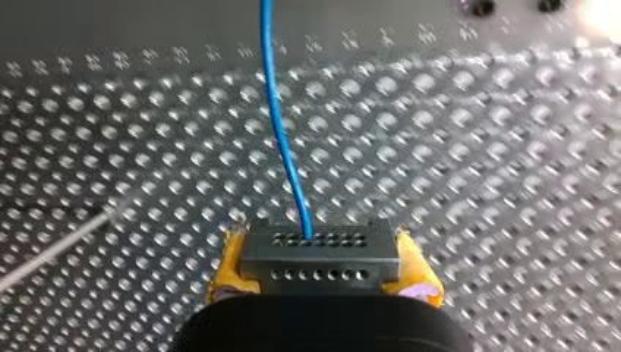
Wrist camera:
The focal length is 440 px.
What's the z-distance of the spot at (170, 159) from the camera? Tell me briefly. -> Approximately 0.291 metres.
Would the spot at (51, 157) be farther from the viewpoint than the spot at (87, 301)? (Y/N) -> N
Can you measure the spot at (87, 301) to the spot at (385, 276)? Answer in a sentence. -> I'd say 0.326 metres.
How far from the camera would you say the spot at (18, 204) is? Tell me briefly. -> Roughly 0.331 metres from the viewpoint.
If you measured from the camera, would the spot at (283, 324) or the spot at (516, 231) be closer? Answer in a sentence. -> The spot at (283, 324) is the nearer one.
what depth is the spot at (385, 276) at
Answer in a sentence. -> It's about 0.113 metres away.
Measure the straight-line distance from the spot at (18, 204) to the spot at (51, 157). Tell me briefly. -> Around 0.056 metres, point to point.
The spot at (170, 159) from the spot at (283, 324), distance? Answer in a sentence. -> They're about 0.235 metres apart.
